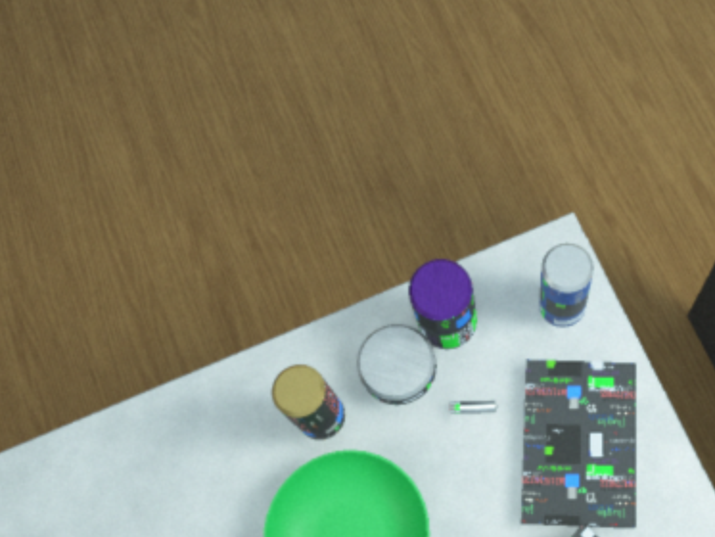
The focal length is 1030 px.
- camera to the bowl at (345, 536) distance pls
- approximately 109.2cm
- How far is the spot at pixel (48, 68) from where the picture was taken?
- approximately 236.9cm
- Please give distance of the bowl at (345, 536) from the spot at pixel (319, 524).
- approximately 3.1cm
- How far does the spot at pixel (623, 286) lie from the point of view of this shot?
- approximately 200.9cm
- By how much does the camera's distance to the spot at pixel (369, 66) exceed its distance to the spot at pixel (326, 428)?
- approximately 117.0cm
